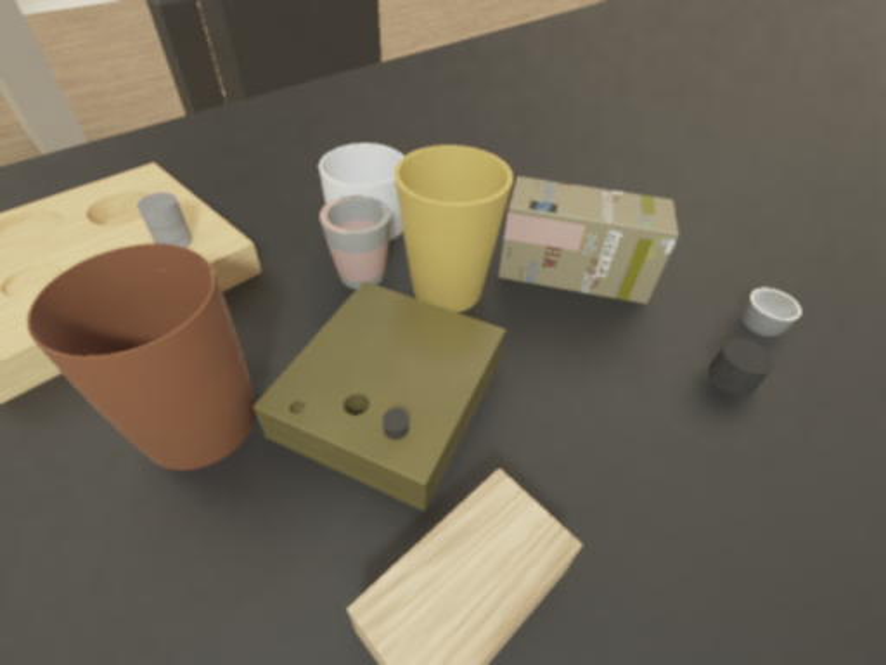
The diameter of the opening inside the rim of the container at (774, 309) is 3.0 cm.
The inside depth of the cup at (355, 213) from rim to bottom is 5.3 cm.
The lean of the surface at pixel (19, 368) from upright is 0°.
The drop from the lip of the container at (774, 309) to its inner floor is 1.6 cm.
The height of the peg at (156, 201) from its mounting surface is 3.3 cm.
